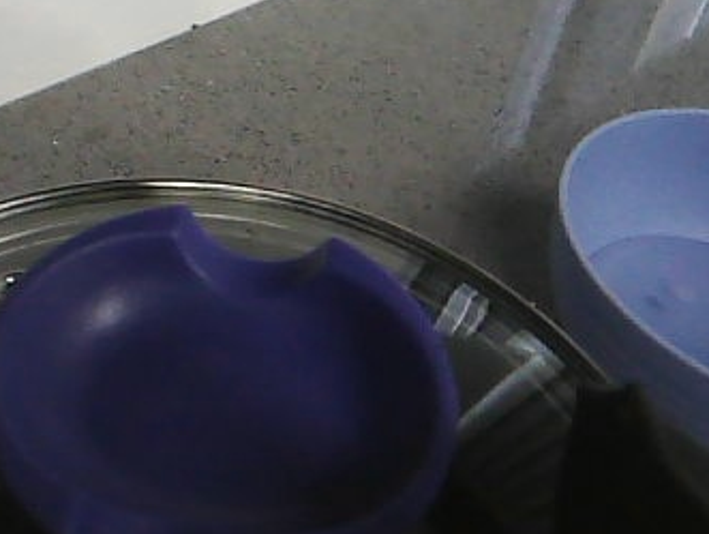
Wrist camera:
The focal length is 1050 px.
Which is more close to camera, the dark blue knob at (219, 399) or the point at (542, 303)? the dark blue knob at (219, 399)
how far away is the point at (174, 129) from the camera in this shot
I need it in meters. 0.461 m
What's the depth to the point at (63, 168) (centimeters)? 43.0 cm
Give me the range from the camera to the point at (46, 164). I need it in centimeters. 43.0 cm
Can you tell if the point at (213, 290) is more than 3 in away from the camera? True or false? true
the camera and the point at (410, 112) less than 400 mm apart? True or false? false
